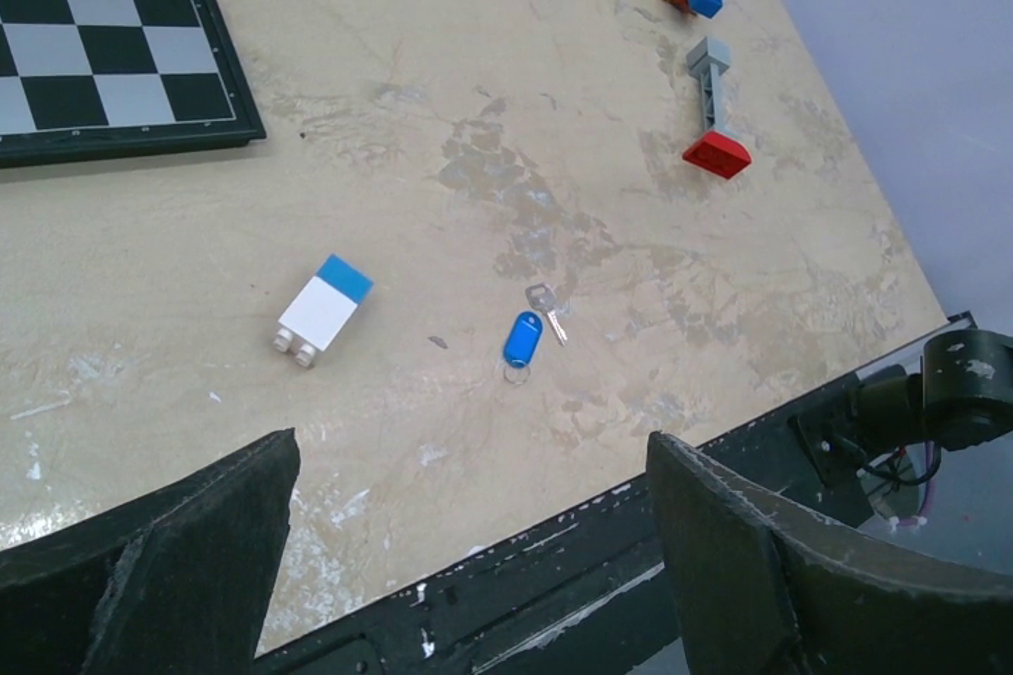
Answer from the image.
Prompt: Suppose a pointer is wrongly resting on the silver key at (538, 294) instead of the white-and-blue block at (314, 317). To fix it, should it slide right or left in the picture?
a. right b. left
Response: b

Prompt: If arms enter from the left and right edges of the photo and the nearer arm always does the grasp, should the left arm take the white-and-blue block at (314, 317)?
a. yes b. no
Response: a

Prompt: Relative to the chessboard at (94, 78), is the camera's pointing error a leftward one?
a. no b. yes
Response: a

